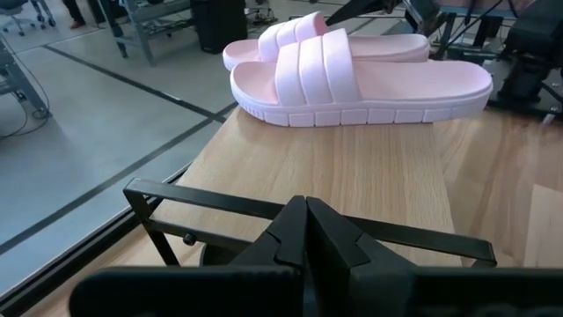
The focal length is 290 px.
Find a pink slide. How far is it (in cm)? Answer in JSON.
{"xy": [323, 89], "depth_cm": 24.1}
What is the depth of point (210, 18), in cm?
295.5
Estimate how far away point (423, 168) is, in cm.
22.7
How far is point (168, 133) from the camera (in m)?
2.112
